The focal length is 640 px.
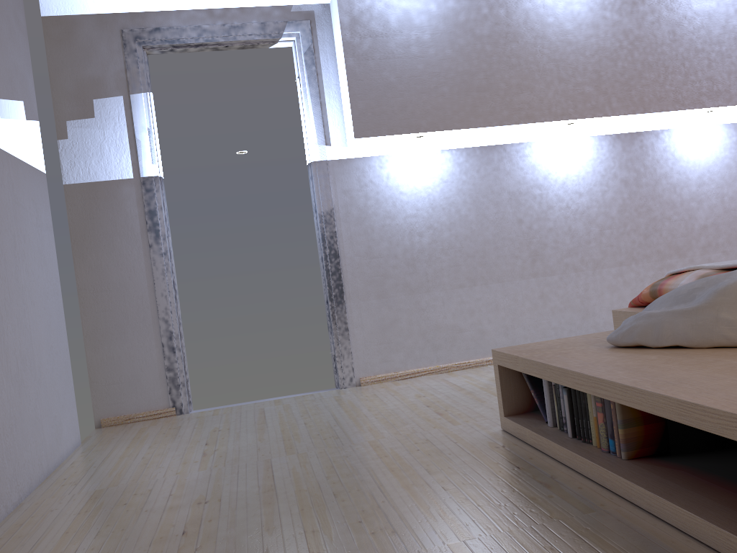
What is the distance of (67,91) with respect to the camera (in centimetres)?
340

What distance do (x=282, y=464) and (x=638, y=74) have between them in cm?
306

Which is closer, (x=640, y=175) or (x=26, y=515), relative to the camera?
(x=26, y=515)

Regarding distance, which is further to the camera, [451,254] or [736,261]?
[451,254]

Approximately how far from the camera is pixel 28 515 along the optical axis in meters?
2.10

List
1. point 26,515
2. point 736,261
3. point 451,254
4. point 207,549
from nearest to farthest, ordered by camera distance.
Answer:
point 207,549 → point 26,515 → point 736,261 → point 451,254

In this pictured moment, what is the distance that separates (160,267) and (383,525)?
2274 mm

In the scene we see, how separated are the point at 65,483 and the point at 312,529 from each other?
1254 mm

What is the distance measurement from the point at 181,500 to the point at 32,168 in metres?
1.71

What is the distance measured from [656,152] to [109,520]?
3.70 metres

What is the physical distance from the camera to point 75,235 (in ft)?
11.1

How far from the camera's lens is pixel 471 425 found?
8.28 feet

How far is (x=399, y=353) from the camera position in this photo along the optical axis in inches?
146

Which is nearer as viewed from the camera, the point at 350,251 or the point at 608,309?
the point at 350,251

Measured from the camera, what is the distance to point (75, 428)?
3.01m

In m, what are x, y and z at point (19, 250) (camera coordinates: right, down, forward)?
(-1.40, -0.11, 2.57)

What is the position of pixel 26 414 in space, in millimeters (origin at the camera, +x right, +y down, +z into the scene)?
(-1292, 520, 2409)

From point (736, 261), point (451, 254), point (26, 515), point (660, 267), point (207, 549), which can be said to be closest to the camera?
point (207, 549)

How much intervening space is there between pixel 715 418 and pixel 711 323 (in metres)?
0.71

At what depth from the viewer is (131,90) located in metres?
3.45

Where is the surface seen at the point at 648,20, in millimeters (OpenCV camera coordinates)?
(1671, -1525, 3804)

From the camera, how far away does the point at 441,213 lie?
3779 millimetres

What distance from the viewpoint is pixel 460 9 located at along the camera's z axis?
358cm
